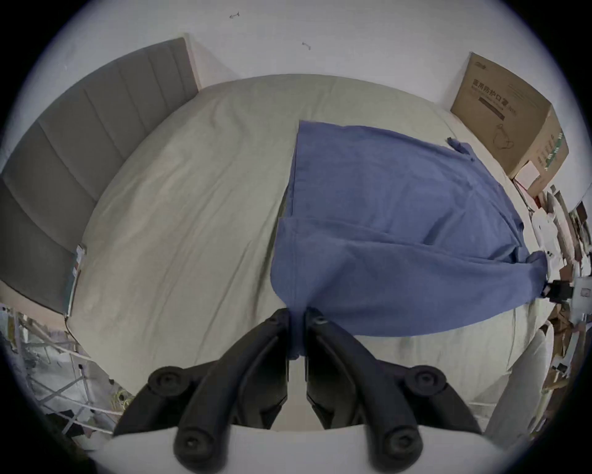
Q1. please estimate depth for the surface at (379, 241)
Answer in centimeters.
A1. 18.2cm.

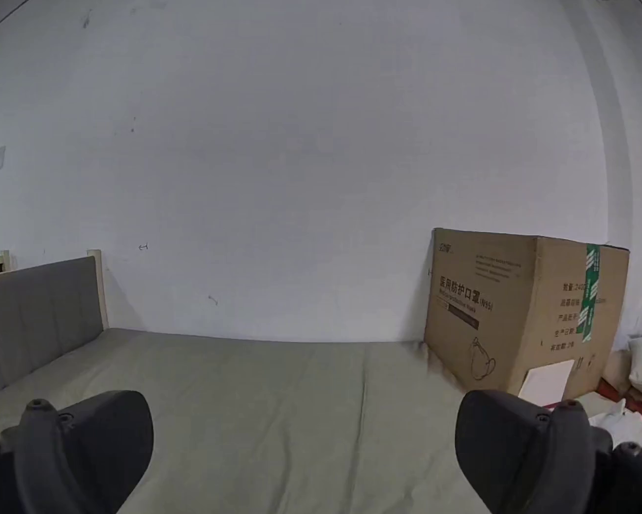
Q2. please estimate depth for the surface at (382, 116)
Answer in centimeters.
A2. 105.6cm.

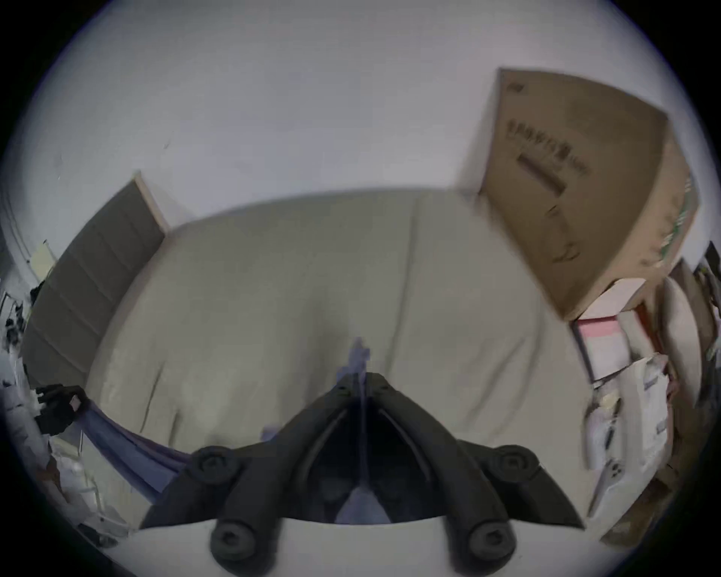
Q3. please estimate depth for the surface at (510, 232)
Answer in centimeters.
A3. 53.6cm.

